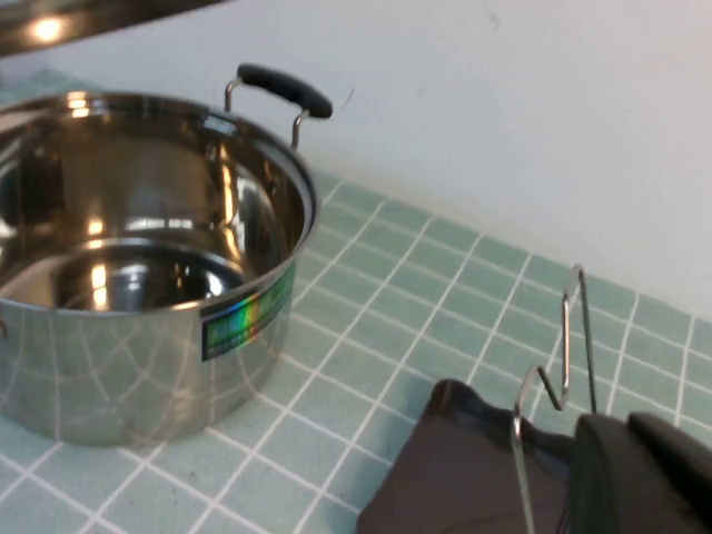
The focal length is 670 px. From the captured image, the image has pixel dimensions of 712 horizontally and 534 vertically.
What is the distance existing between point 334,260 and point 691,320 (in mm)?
319

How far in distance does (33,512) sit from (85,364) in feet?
0.318

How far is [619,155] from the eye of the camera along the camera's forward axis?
0.565 meters

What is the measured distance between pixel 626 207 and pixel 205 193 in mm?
357

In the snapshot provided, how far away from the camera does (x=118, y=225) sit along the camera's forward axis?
51.2cm

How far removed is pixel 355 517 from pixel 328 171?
0.399 metres

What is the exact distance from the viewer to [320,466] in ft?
1.374

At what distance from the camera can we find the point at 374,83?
0.627 metres

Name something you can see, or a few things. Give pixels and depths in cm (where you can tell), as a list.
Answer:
- pot [134, 278]: 50.7 cm
- rack [456, 478]: 43.1 cm
- black side handle [283, 89]

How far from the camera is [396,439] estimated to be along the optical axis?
446mm

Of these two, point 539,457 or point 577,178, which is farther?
point 577,178

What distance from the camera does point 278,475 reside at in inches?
16.09

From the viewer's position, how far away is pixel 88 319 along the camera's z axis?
1.037 ft

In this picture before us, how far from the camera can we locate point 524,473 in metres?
0.441

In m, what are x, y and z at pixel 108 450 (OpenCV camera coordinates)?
(-0.146, 0.100, 0.403)

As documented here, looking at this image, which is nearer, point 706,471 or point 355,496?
point 706,471

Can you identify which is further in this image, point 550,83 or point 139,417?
point 550,83

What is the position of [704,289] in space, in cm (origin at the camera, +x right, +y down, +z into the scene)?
(30.9, 0.7, 59.9)
